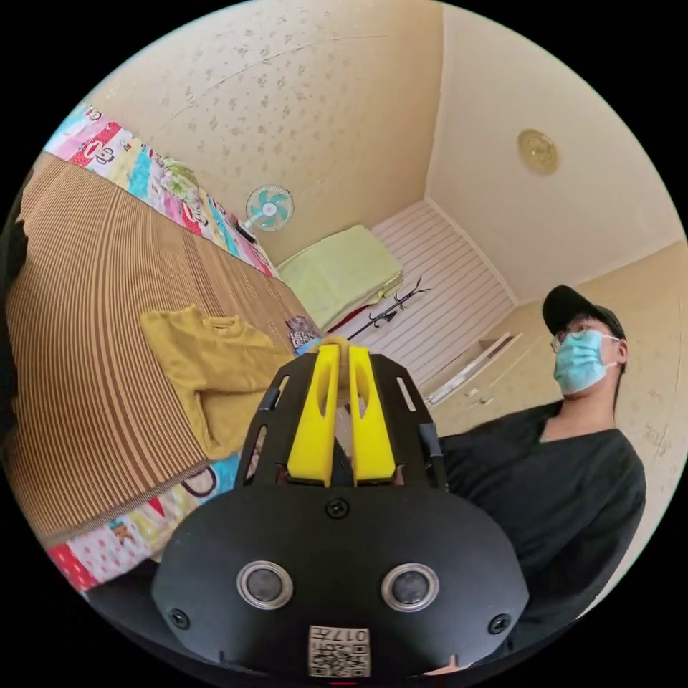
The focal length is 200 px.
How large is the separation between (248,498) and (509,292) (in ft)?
11.997

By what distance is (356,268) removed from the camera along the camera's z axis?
2.406 m

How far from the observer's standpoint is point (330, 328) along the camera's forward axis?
2615 mm

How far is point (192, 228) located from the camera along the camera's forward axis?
64.2 cm

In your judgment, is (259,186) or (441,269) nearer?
(259,186)

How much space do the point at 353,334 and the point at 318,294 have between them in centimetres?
74.6

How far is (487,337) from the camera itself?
2.412 metres

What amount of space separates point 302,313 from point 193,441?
1.183m

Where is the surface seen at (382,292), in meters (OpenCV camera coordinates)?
(0.470, -0.763, 2.591)

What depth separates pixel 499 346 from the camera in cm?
179.9

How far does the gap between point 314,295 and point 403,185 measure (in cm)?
200.0

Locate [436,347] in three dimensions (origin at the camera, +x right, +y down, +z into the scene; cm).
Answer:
(127.1, -3.5, 269.2)

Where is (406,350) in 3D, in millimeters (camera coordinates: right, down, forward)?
(835, -5, 2744)

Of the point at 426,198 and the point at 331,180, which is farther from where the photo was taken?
the point at 426,198

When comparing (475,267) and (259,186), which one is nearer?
(259,186)

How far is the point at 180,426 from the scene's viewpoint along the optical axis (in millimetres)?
235

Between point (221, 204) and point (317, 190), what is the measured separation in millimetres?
970

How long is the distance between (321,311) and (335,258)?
0.723 metres

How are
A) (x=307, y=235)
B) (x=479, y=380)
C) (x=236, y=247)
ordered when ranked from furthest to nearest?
(x=307, y=235), (x=479, y=380), (x=236, y=247)

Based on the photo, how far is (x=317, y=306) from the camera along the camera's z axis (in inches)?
94.26

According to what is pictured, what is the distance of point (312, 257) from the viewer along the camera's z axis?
7.951 ft

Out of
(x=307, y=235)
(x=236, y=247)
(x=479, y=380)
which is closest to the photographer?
(x=236, y=247)

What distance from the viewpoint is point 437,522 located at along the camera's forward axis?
41mm
